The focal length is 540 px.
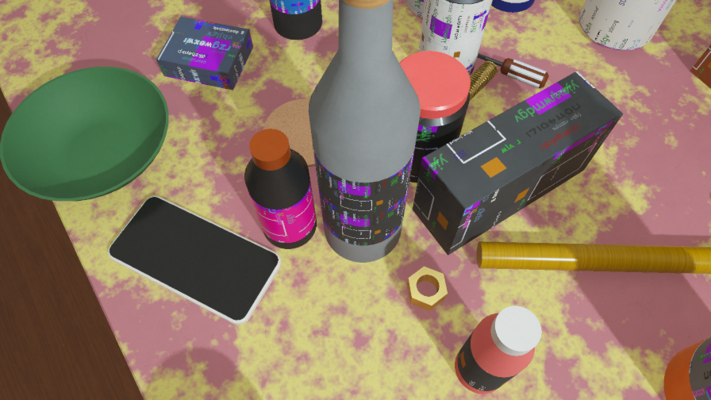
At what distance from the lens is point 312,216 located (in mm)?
494

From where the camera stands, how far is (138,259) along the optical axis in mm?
504

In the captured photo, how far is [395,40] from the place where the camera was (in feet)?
2.120

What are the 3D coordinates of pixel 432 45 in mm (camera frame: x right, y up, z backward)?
(82, 163, -568)

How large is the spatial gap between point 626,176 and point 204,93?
464mm

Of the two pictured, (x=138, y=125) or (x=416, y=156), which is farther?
(x=138, y=125)

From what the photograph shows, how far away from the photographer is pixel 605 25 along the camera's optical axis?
611 mm

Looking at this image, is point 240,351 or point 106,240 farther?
point 106,240

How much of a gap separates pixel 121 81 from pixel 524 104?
0.417m

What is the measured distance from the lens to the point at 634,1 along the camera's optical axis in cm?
57.1

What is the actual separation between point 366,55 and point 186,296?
297mm

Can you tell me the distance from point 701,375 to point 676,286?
112 millimetres

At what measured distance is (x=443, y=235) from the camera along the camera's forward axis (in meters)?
0.495

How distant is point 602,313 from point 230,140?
40.5 centimetres

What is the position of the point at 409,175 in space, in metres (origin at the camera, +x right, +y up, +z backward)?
(0.041, 0.019, -0.411)

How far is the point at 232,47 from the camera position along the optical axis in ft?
1.977

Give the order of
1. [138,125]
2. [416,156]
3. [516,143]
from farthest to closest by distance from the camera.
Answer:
[138,125]
[416,156]
[516,143]

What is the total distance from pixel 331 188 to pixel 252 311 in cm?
15.4

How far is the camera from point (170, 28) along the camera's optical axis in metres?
0.658

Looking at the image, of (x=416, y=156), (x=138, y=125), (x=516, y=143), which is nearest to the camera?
(x=516, y=143)

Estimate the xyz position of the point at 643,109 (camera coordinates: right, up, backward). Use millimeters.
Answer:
(318, 100, -595)

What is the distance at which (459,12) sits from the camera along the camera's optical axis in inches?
20.36
